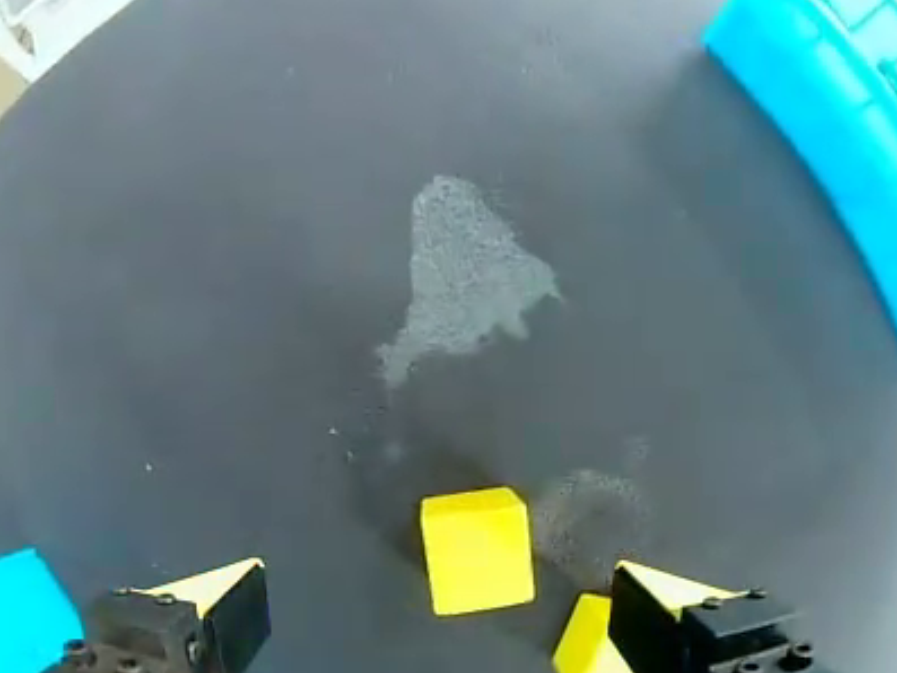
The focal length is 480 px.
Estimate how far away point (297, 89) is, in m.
0.15
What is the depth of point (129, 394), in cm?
15.2
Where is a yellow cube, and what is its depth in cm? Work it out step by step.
Position in the image: (473, 531)
Edges: (425, 557), (530, 544)
Size in pixels = √((530 − 425)² + (557 − 544)²) = 106 px
True size ≈ 3.0 cm
Distance from the camera = focal length × true size ÷ size in pixels = 480 × 3.0 ÷ 106 = 13.6 cm
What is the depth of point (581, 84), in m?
0.16
